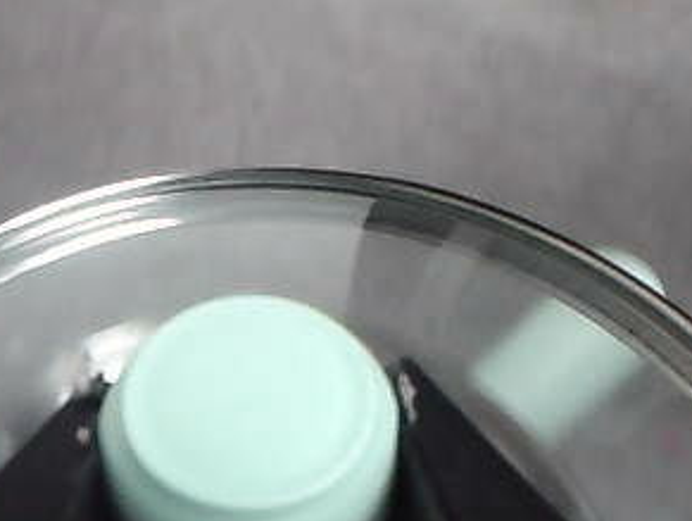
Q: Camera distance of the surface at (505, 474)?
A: Depth: 9.8 cm.
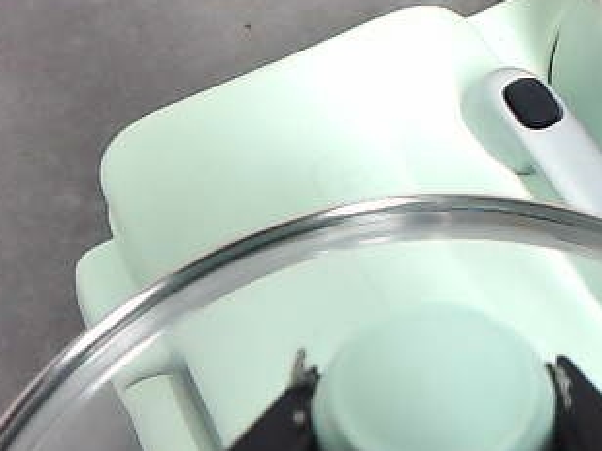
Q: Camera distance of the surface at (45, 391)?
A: Depth: 16.3 cm.
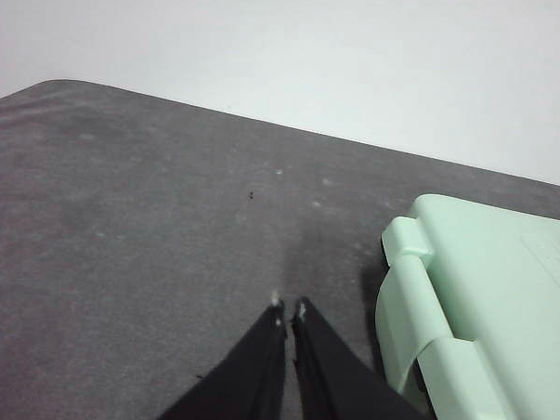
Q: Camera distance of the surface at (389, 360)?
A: Depth: 26.5 cm.
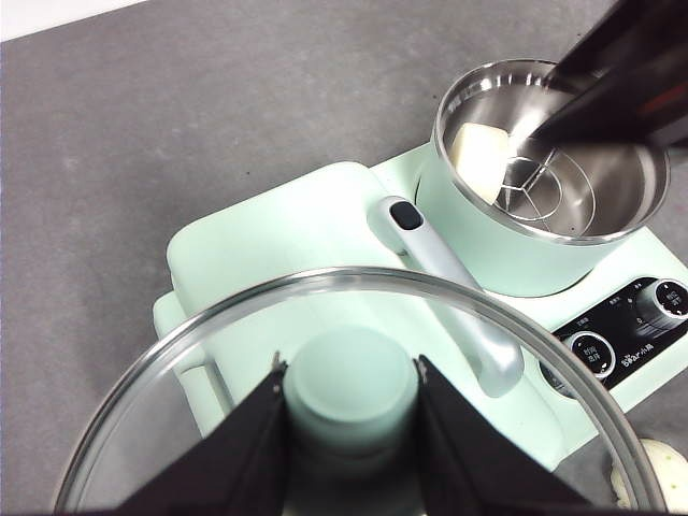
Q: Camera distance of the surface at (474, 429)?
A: Depth: 8.5 cm.
